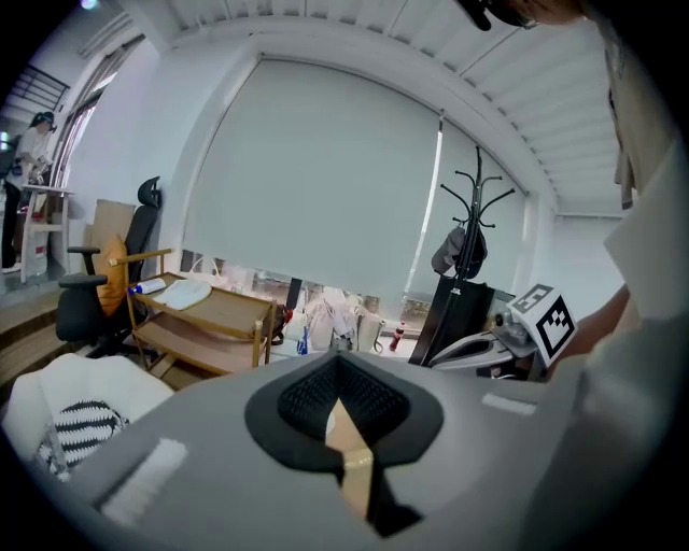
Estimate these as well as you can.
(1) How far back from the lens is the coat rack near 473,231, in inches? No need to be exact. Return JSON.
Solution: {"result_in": 27}
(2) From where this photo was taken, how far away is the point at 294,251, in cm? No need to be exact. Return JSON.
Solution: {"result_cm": 106}
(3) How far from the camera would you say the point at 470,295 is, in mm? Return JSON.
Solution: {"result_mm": 751}
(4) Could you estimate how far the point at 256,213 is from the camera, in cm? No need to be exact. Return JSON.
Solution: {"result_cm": 97}
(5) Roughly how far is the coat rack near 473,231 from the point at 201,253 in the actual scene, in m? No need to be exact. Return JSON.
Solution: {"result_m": 1.68}
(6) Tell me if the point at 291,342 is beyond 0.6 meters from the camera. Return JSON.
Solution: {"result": true}
